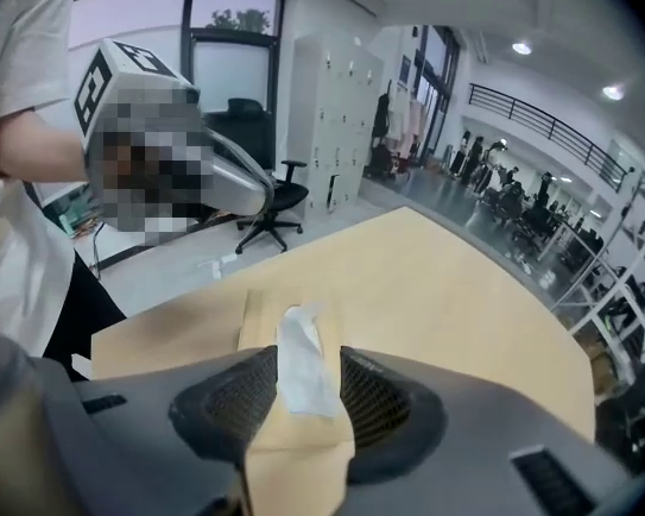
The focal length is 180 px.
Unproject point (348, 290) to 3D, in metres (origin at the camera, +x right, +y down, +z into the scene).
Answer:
(0.051, 0.064, 0.346)

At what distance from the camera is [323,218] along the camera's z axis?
2008 millimetres

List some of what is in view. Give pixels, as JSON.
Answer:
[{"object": "white tissue", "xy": [304, 356]}]

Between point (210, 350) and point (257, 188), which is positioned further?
point (210, 350)

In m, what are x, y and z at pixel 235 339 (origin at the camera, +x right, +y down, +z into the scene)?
(-0.135, 0.129, 0.248)

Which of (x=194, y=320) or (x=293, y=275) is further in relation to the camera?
(x=293, y=275)

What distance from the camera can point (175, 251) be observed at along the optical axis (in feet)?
4.53

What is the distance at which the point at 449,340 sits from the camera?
0.964 feet

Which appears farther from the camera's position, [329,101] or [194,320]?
[329,101]

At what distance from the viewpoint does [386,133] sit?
2.17m

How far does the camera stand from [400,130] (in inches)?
84.05

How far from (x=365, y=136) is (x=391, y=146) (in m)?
0.88

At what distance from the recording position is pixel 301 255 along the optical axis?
0.40 metres

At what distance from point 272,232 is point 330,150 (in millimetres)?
976

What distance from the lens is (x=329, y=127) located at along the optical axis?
1429 millimetres

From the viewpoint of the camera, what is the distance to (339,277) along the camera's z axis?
1.205ft

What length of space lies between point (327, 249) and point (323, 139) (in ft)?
4.88

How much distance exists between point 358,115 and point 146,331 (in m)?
2.15
